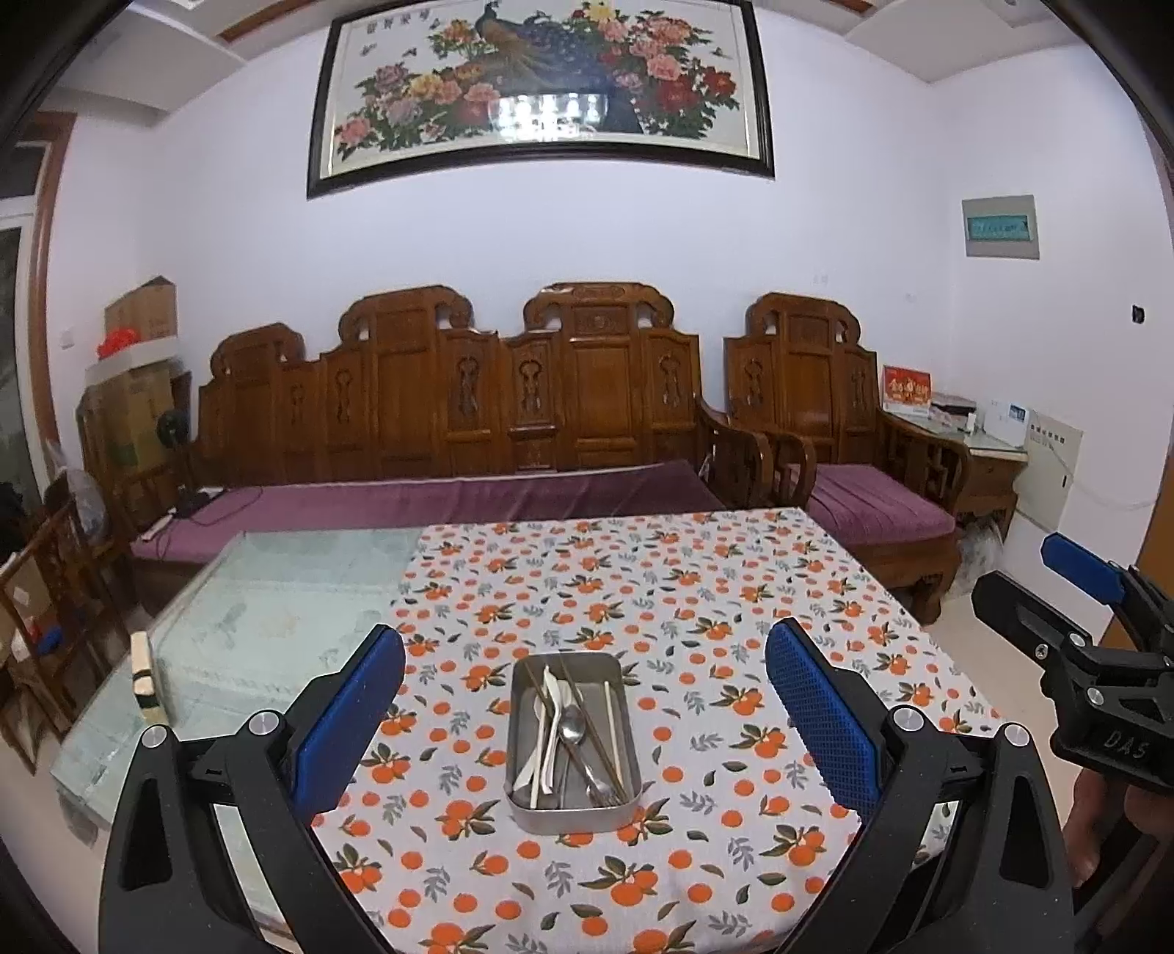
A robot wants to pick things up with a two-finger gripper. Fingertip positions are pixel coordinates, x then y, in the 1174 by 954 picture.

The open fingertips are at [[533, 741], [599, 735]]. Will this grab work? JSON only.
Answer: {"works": true}

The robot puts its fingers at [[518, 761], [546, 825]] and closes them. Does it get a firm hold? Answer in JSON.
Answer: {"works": false, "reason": "finger_hits_object"}

